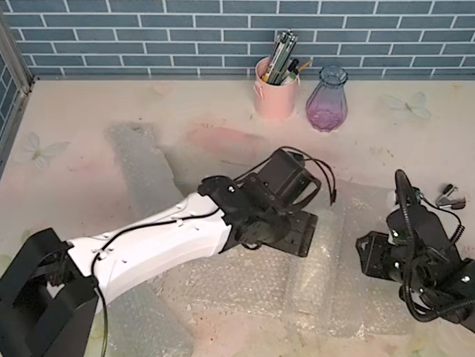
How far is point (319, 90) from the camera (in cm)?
106.3
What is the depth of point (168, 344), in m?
0.760
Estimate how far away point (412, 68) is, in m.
1.258
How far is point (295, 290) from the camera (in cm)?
85.0
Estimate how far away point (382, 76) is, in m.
1.286
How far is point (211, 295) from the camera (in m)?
0.890
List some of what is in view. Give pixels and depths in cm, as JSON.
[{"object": "purple vase", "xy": [327, 103], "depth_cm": 107.3}, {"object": "pink pen cup", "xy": [274, 101], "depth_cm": 112.3}, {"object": "pens in cup", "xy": [282, 68], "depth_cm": 110.1}]
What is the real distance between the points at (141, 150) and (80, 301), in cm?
60.2
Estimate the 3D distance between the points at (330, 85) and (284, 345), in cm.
50.1
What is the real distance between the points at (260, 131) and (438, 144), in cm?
39.6
